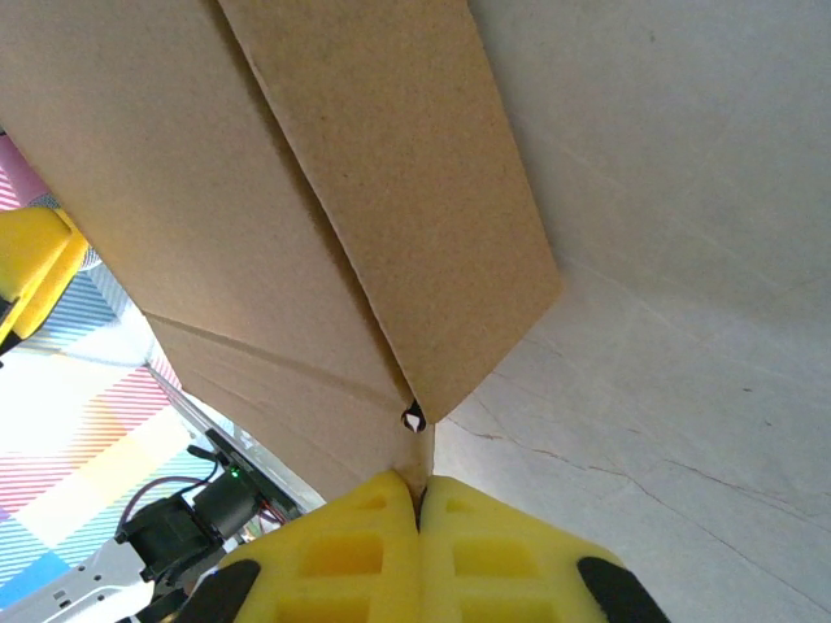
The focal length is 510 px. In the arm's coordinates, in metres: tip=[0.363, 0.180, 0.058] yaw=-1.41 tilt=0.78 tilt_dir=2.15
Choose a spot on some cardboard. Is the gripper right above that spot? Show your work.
Cardboard: at (351, 266)
Spot straight below the gripper: (554, 358)
Error right in the picture ≈ -0.015 m
Error up in the picture ≈ 0.045 m
Picture right, in the arm's axes = (cos(yaw), sin(yaw)) = (cos(-1.41), sin(-1.41)) = (0.160, -0.987)
Picture up, in the arm's axes = (-sin(yaw), cos(yaw)) = (0.987, 0.160)
Move = error right * picture right + error up * picture up = -0.015 * (0.160, -0.987) + 0.045 * (0.987, 0.160) = (0.042, 0.022) m
New position = tip + move = (0.363, 0.180) + (0.042, 0.022) = (0.405, 0.202) m
Distance to move = sqrt(0.042^2 + 0.022^2) = 0.047 m
Lined up (within 0.02 m)? 0.047 >= 0.02, so no
